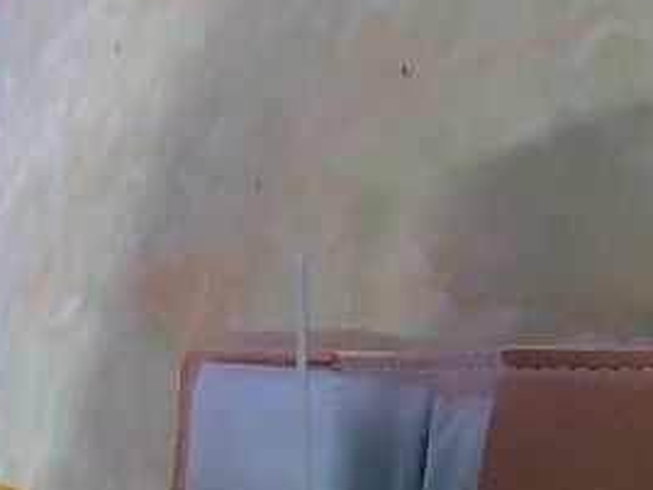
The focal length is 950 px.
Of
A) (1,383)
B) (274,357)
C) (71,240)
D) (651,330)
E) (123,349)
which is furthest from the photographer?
(1,383)

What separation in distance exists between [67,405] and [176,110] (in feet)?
0.337

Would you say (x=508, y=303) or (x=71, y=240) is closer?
(x=508, y=303)

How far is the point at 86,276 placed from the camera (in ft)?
1.010

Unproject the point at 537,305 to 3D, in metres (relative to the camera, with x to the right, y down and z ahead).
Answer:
(0.029, 0.009, 0.130)

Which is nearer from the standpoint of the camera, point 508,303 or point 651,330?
point 651,330

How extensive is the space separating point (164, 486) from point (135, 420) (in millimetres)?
30

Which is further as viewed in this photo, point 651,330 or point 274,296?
point 274,296

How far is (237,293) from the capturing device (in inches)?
8.27

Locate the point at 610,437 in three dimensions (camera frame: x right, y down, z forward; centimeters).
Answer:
(3.1, 2.1, 10.4)

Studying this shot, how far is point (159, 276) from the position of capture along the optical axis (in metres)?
0.252

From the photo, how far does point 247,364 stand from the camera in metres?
0.181

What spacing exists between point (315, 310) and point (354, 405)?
3.4 cm

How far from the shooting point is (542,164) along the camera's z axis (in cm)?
13.6

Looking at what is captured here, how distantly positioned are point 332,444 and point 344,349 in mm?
17

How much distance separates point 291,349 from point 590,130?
0.073 meters

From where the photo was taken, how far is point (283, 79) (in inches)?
8.42

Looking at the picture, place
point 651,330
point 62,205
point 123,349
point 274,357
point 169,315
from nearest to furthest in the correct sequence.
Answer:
1. point 651,330
2. point 274,357
3. point 169,315
4. point 123,349
5. point 62,205

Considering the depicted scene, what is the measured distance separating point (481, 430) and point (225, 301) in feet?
0.333

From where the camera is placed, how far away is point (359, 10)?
0.627ft

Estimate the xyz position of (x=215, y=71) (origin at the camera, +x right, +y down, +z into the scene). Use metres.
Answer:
(-0.029, -0.044, 0.249)

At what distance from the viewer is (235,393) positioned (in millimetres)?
182

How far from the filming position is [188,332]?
0.228 meters
